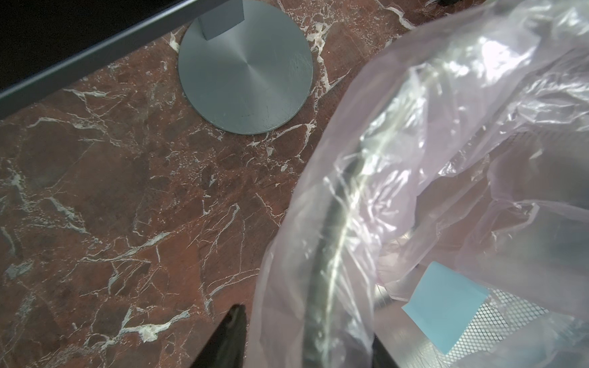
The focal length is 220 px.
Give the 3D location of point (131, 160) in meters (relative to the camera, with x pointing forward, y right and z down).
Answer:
(0.314, -0.230, -0.030)

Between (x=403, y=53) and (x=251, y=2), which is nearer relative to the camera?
(x=403, y=53)

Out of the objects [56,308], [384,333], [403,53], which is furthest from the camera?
[56,308]

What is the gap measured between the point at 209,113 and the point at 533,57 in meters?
0.322

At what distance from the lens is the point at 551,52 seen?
8.9 cm

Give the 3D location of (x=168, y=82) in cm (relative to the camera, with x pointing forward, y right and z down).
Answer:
(33.2, -18.6, -14.1)

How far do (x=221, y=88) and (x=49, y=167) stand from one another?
25.4 centimetres

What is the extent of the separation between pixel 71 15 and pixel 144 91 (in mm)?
227

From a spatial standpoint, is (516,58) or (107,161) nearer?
(516,58)

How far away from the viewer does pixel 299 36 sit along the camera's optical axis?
1.146 ft

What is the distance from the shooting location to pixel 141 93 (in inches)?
12.81

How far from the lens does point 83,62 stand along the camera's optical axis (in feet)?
0.484

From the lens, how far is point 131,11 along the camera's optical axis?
5.54 inches

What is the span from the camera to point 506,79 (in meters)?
0.084

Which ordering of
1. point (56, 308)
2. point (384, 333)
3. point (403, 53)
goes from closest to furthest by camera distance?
point (403, 53) → point (384, 333) → point (56, 308)

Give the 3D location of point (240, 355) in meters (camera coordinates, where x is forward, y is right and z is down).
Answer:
(0.085, -0.021, 0.062)

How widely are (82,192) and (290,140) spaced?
11.63 inches

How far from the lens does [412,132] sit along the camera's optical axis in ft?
0.232

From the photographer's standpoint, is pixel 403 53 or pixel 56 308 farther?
pixel 56 308

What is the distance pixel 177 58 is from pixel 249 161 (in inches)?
6.85

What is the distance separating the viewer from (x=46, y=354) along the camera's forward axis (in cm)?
27.8

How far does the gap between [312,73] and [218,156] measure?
7.60 inches

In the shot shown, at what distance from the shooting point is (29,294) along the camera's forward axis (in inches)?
11.12
